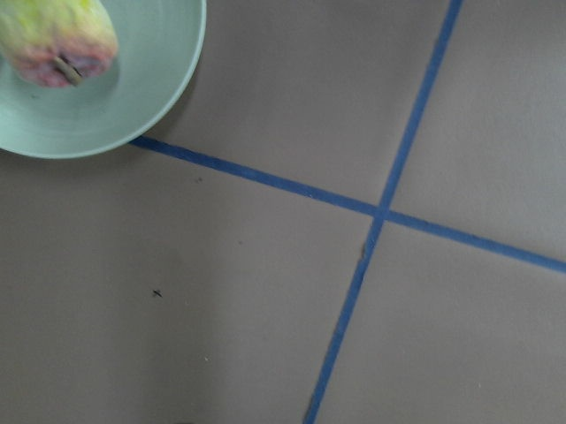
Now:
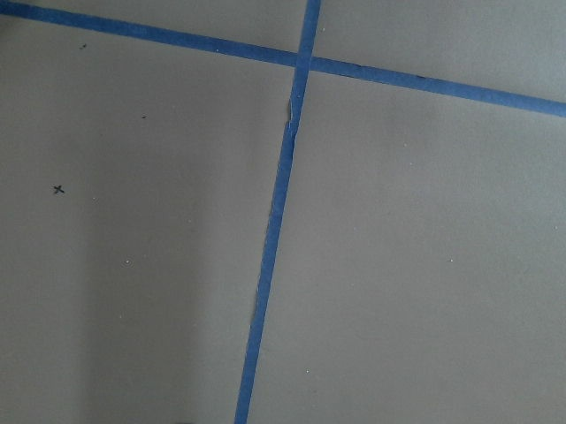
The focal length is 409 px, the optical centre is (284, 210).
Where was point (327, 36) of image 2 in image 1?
[403, 195]
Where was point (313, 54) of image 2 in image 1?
[390, 208]
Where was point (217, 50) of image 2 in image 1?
[311, 196]
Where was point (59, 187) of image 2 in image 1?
[158, 292]
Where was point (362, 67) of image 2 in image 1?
[428, 223]
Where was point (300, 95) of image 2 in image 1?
[374, 240]
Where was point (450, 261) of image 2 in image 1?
[478, 387]
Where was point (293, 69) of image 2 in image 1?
[371, 218]
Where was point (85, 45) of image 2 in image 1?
[201, 178]
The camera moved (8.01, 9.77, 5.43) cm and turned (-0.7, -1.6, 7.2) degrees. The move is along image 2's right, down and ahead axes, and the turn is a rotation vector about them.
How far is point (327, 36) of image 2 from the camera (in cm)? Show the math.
Match in image 1: (403, 195)
Lens distortion: small
Without the rotation = (403, 195) rotated by (0.7, 1.6, -7.2) degrees = (412, 174)
Shift in y = 174 - 36 = 138 px
Pixels from centre = 174 - 210 = -36 px
Depth = (focal length × move down - pixels from centre × move ahead) / shift = (409 × 9.77 - (-36) × 5.43) / 138 = (3995.93 - (-195.48)) / 138 = 4191.41 / 138 = 30.4 cm
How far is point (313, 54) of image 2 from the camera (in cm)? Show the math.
Match in image 1: (390, 208)
Lens distortion: small
Without the rotation = (390, 208) rotated by (0.7, 1.6, -7.2) degrees = (401, 189)
Shift in y = 189 - 54 = 135 px
Pixels from centre = 189 - 210 = -21 px
Depth = (focal length × move down - pixels from centre × move ahead) / shift = (409 × 9.77 - (-21) × 5.43) / 135 = (3995.93 - (-114.03)) / 135 = 4109.96 / 135 = 30.4 cm
